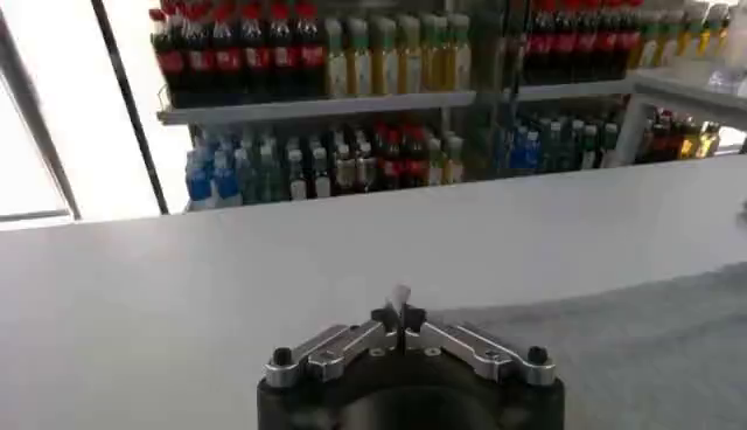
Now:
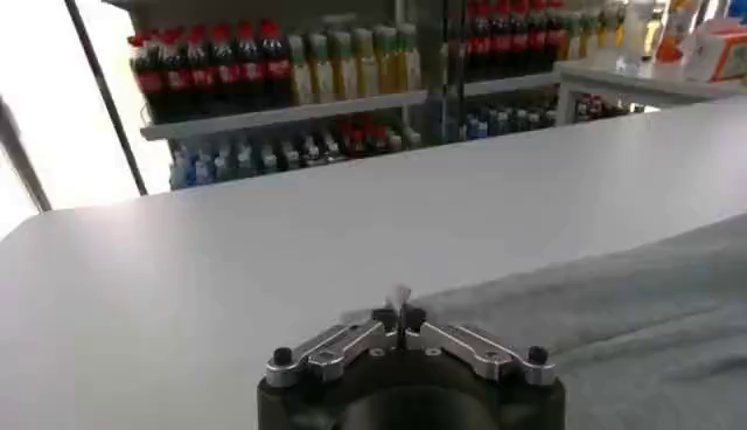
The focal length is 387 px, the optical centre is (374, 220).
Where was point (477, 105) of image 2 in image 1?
[528, 111]
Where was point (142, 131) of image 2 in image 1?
[160, 115]
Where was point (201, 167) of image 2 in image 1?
[220, 158]
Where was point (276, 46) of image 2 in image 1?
[311, 29]
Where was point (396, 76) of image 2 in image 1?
[442, 73]
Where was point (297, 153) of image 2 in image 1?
[324, 151]
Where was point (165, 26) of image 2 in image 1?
[191, 0]
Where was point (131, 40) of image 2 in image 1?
[153, 12]
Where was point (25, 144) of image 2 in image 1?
[44, 115]
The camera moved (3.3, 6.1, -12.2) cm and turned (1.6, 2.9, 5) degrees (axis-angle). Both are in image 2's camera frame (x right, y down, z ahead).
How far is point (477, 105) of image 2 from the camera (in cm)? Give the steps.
Same point in image 1: (528, 111)
Lens distortion: small
Without the rotation = (528, 111) rotated by (-1.6, -2.9, -5) degrees = (495, 113)
Shift in x = 495 - 477 = 18 px
Pixels from centre = 495 - 374 = 121 px
Depth = (focal length * move right - pixels from centre * move ahead) / shift = (387 * 3.3 - 121 * (-12.2)) / 18 = (1277.1 - (-1476.2)) / 18 = 2753.3 / 18 = 153.0 cm
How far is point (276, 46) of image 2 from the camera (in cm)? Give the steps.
Same point in image 1: (311, 29)
Lens distortion: small
Without the rotation = (311, 29) rotated by (-1.6, -2.9, -5) degrees = (276, 47)
Shift in y = 47 - 46 = 1 px, too small to triangulate
Depth by eye ≈ 113.3 cm
